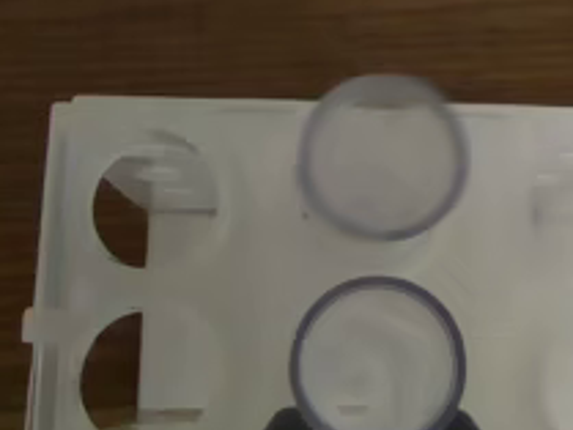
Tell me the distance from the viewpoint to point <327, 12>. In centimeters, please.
Estimated at 22.4 cm.

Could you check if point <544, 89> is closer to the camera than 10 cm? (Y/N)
N

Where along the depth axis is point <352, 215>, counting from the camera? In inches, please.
Somewhere near 5.0 in.

